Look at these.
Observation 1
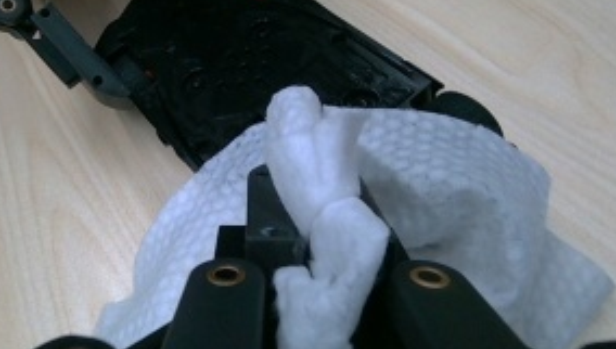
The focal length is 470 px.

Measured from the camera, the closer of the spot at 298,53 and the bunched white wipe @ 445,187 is the bunched white wipe @ 445,187.
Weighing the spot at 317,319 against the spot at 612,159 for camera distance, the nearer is the spot at 317,319.
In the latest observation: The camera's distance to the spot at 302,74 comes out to 14.7 cm.
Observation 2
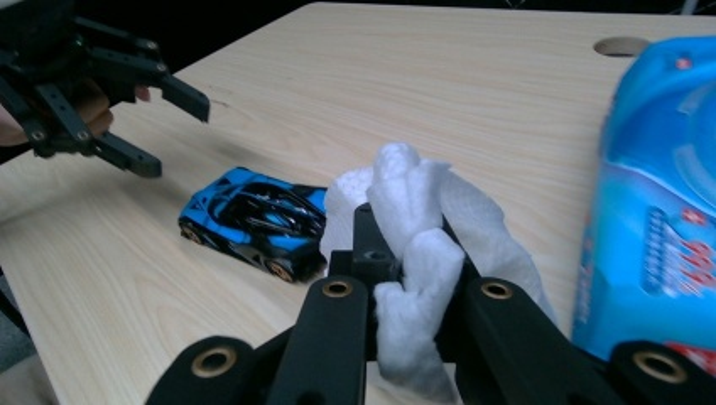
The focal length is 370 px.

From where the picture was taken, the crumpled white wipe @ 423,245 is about 7.7 cm away.
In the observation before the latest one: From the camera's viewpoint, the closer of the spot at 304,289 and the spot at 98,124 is the spot at 304,289.
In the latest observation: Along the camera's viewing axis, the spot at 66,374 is 22.2 cm out.
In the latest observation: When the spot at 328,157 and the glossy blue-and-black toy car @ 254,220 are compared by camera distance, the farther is the spot at 328,157.
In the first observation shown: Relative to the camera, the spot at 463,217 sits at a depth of 9.1 cm.
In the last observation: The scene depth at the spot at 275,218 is 24.2 cm.
